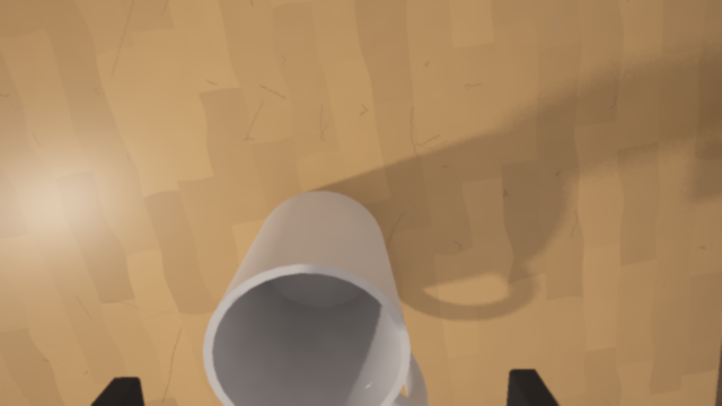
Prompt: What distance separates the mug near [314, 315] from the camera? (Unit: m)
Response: 0.225 metres from the camera.

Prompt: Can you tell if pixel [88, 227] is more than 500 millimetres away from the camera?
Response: no

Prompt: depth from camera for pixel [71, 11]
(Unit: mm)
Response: 190 millimetres or so.

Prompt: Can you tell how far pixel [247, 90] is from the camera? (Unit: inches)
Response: Roughly 8.0 inches.

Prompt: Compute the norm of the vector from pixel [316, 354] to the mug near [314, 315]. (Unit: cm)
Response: Straight line: 3.4 centimetres.

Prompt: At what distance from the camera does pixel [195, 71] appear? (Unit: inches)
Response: I'd say 7.9 inches.

